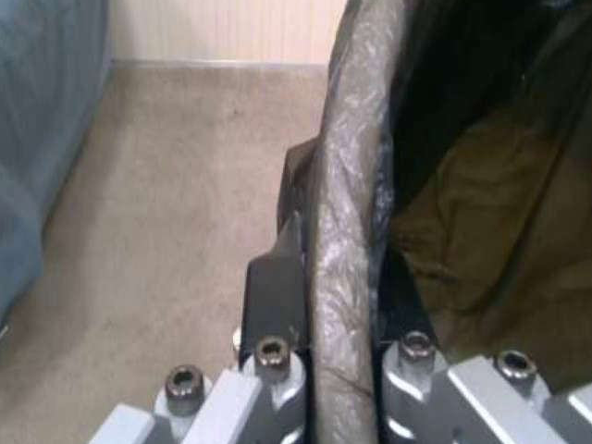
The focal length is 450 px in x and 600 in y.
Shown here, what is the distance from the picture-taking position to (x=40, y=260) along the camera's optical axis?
1.571ft

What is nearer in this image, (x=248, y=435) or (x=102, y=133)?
(x=248, y=435)

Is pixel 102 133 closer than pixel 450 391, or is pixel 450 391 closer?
pixel 450 391

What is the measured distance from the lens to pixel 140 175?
82.5 cm

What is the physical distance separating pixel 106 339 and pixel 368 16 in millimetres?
574

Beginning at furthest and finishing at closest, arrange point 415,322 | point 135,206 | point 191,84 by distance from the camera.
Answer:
point 191,84, point 135,206, point 415,322

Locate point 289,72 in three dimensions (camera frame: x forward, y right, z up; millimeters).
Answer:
(1122, -16, 277)

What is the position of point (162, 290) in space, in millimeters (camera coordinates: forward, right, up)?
(660, -196, -77)

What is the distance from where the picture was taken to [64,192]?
2.554ft

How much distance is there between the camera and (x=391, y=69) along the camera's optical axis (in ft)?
0.389

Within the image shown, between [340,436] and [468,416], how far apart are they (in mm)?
27

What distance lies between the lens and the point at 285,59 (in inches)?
44.21

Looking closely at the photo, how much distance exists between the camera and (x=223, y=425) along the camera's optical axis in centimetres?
7.9

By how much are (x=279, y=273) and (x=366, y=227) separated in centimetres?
2.9

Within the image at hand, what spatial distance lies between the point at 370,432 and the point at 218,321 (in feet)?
1.818

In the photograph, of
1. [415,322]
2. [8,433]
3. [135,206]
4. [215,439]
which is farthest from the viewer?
[135,206]

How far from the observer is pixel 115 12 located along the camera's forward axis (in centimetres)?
102.4

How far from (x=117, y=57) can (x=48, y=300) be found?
590mm

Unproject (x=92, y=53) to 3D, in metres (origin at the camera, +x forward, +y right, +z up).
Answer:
(0.777, -0.354, 0.221)

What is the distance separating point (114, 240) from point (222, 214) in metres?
0.179

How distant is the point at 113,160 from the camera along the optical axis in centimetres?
84.6

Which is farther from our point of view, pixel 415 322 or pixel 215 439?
pixel 415 322

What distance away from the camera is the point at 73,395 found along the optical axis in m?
0.547
